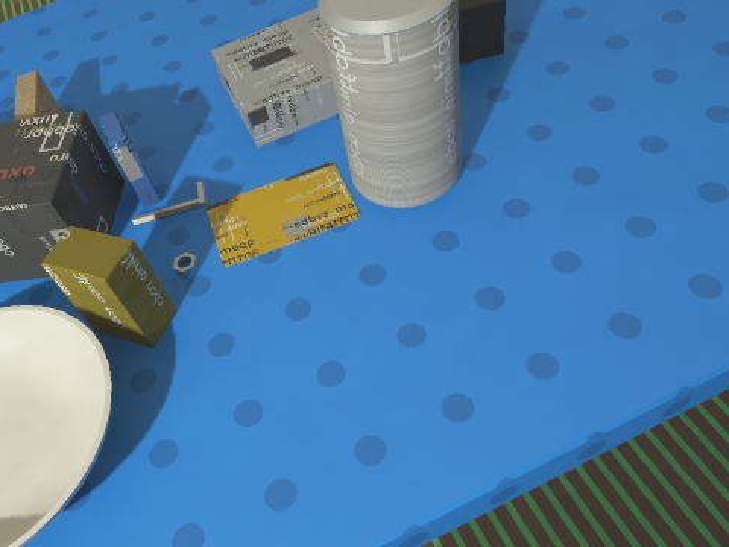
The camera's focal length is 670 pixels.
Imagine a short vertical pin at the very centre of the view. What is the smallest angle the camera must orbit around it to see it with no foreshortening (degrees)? 52 degrees
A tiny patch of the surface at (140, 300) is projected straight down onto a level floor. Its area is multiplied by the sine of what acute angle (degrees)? 0 degrees
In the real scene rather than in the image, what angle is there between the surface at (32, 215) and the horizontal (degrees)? 89 degrees
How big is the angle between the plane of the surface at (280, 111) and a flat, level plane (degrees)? 89 degrees
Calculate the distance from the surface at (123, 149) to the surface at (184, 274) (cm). 8.4 cm
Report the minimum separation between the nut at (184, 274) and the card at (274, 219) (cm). 1.3 cm
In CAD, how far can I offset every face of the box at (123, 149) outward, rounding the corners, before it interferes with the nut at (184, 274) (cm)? 5.9 cm
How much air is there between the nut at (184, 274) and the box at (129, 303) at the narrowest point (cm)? 2.2 cm
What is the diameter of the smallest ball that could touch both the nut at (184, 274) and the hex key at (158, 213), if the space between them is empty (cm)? 3.9 cm
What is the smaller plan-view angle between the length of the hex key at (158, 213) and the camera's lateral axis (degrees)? 14 degrees
